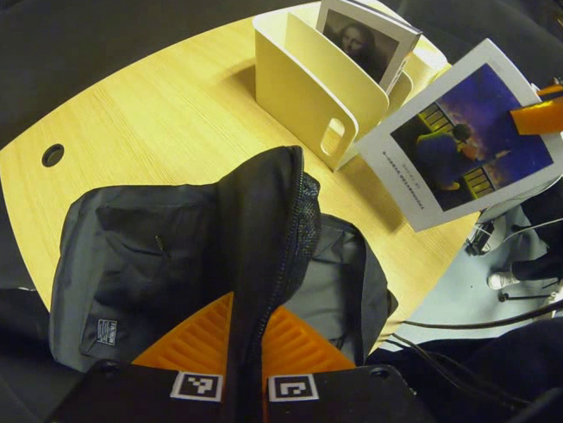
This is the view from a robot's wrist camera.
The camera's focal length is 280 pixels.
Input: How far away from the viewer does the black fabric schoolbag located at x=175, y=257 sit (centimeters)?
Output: The black fabric schoolbag located at x=175, y=257 sits about 33.2 centimeters away.
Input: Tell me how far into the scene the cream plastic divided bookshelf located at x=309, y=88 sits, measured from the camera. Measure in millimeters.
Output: About 346 millimeters from the camera.
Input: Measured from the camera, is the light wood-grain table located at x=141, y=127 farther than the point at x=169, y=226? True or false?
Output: True
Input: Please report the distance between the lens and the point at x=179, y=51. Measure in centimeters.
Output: 53.2 centimeters from the camera.
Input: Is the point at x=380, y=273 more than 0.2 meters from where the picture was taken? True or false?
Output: True
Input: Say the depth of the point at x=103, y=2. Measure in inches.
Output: Estimated at 11.2 inches.
